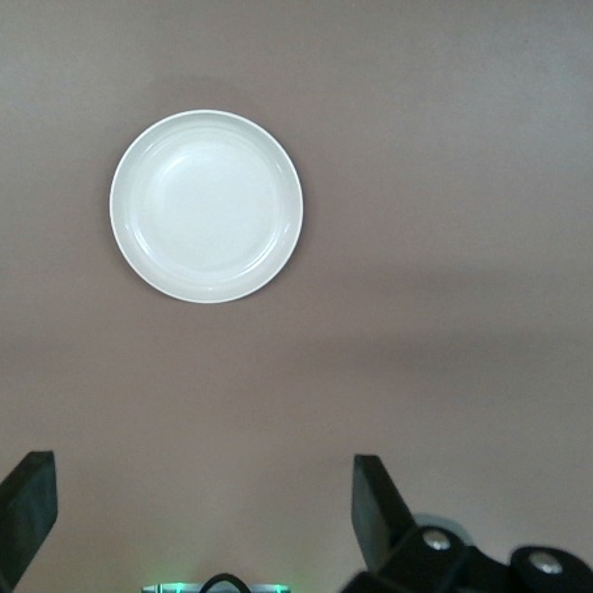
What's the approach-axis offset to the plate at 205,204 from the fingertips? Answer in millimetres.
Something like 389 millimetres.
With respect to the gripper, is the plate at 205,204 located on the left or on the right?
That's left.
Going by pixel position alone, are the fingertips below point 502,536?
No.
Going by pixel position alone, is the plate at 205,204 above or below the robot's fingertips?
In the photo, the plate at 205,204 is above the robot's fingertips.
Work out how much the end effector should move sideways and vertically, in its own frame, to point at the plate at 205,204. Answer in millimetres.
Go 24 millimetres to the left and 97 millimetres up.
